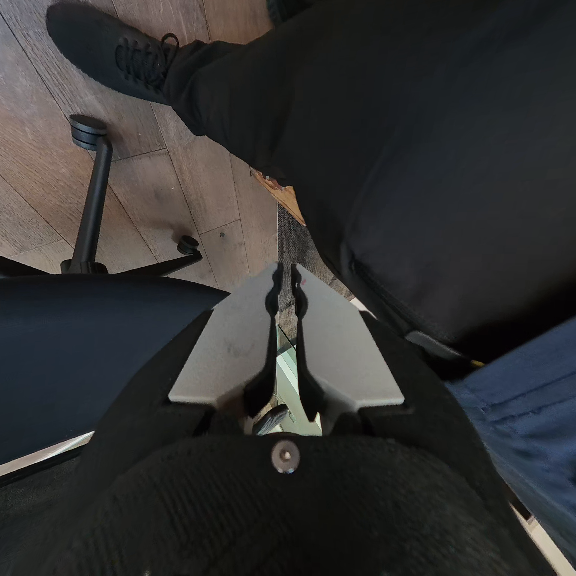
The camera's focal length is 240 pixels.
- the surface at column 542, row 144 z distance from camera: 4.2 in
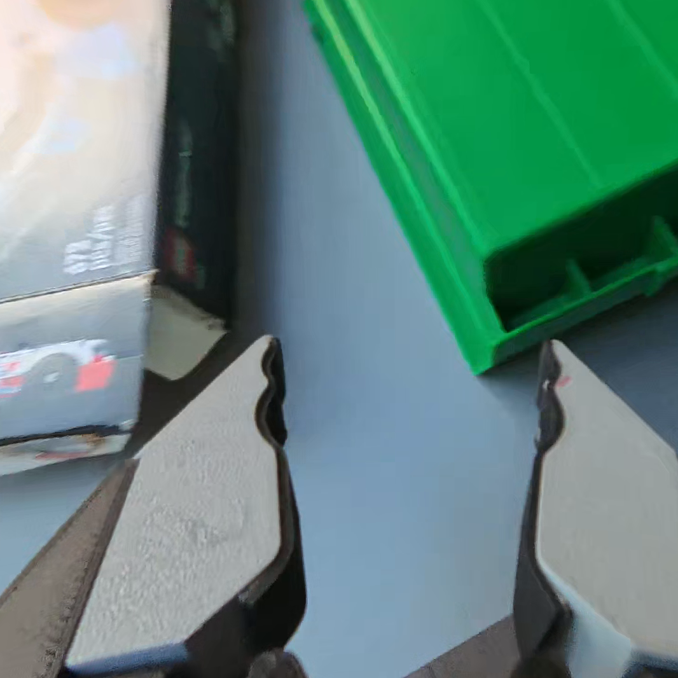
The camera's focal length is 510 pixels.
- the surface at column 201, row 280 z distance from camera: 10.9 in
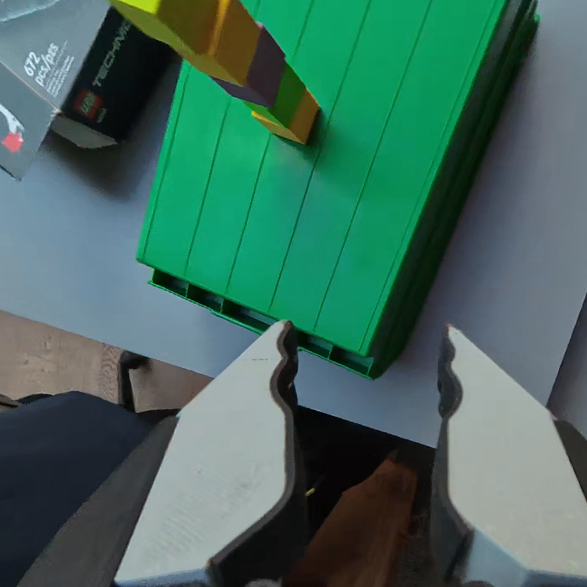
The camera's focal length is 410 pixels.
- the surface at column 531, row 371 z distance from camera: 12.4 in
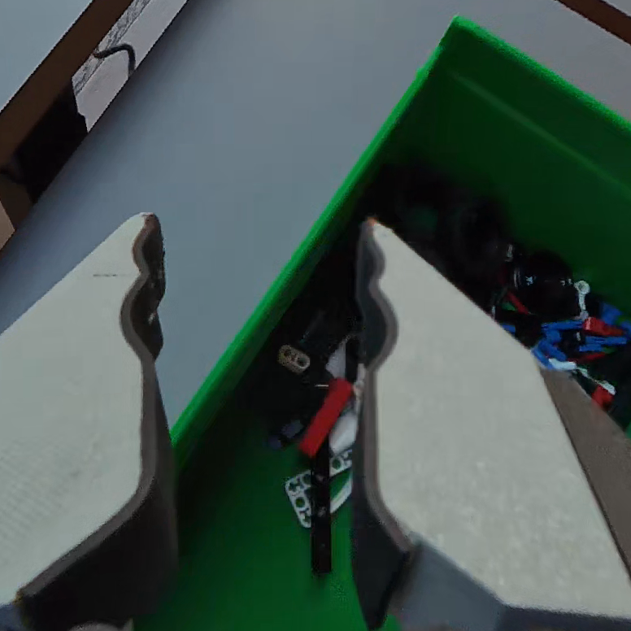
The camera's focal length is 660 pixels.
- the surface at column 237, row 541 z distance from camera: 12.1 in
